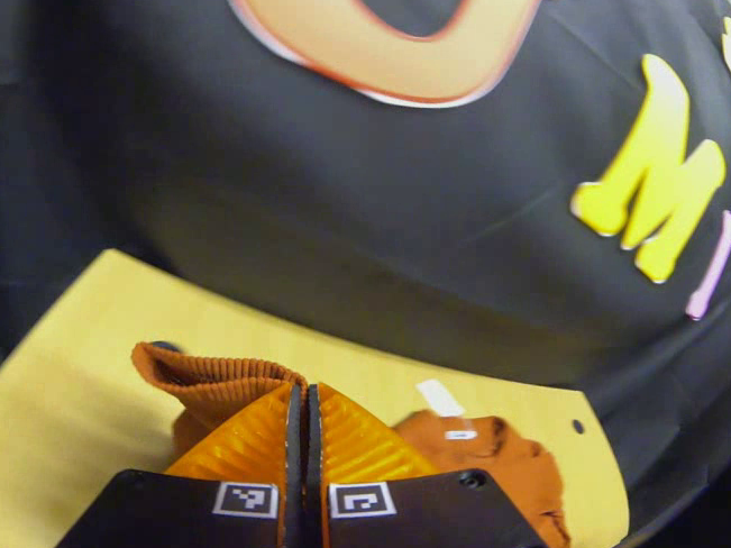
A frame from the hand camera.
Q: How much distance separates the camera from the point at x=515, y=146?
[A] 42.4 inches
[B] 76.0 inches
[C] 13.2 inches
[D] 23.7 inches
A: [C]
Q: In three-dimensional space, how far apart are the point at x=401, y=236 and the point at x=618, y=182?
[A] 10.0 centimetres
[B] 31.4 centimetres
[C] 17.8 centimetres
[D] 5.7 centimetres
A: [B]
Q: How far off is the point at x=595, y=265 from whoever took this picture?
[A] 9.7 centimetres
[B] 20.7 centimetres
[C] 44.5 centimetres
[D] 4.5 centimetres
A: [C]
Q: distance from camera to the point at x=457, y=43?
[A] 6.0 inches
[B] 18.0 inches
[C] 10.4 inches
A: [C]
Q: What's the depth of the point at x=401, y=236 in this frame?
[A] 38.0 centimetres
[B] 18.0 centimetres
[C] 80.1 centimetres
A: [A]
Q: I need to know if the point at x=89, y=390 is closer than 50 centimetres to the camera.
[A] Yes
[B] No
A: [A]
